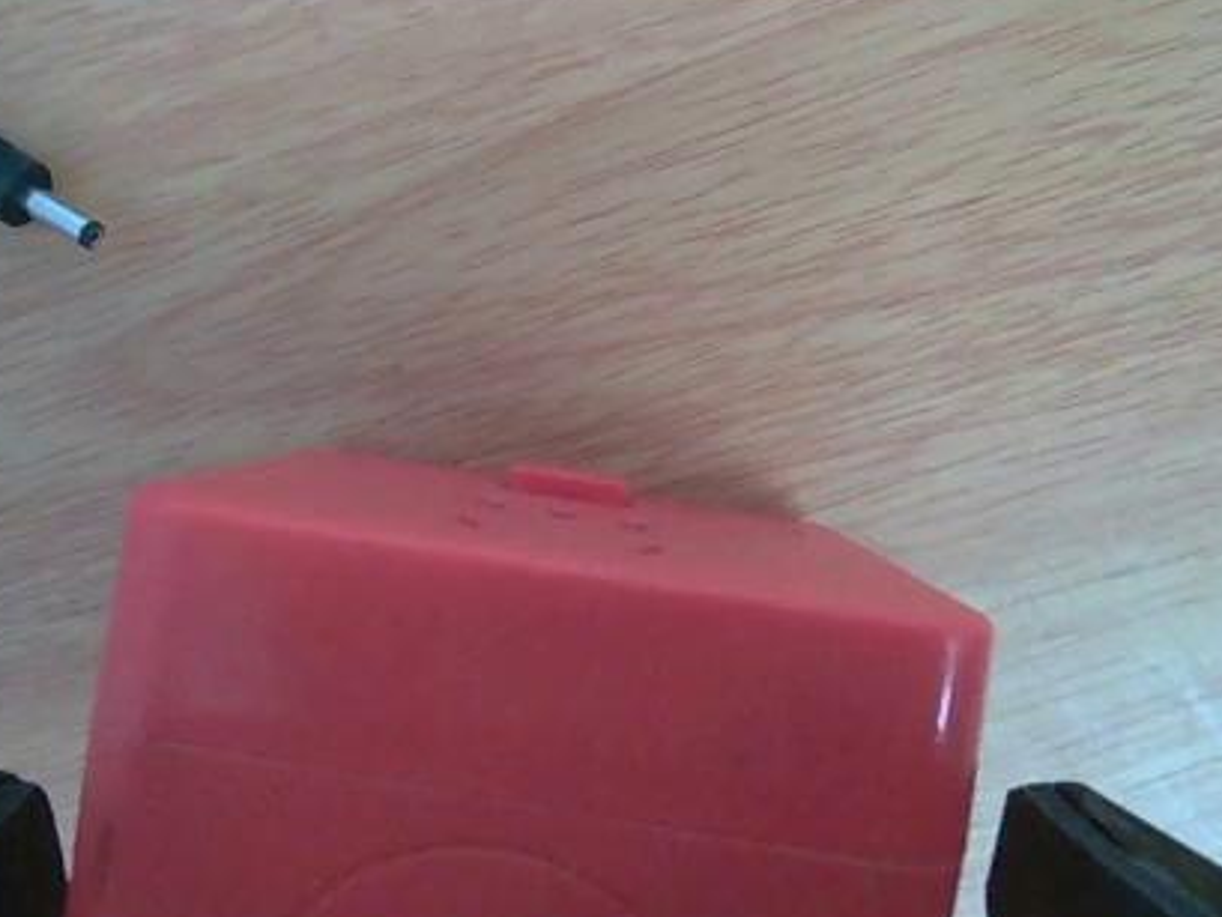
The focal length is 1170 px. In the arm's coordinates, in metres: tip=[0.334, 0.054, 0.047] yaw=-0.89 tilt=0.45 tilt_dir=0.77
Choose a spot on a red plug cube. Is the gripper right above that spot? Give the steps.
Red plug cube: pixel (530, 706)
Where the gripper would land: (527, 841)
Error right in the picture ≈ 0.000 m
Error up in the picture ≈ 0.016 m
Picture right, in the arm's axes = (cos(yaw), sin(yaw)) = (cos(-0.89), sin(-0.89)) = (0.629, -0.777)
Picture up, in the arm's axes = (-sin(yaw), cos(yaw)) = (0.777, 0.629)
Move = error right × picture right + error up × picture up = 0.000 × (0.629, -0.777) + 0.016 × (0.777, 0.629) = (0.012, 0.010) m
Goal = tip + move = (0.334, 0.054) + (0.012, 0.010) = (0.346, 0.064) m
Length of the move = √(0.012² + 0.010²) = 0.016 m
Lined up (within 0.02 m)? 0.016 < 0.02, so yes
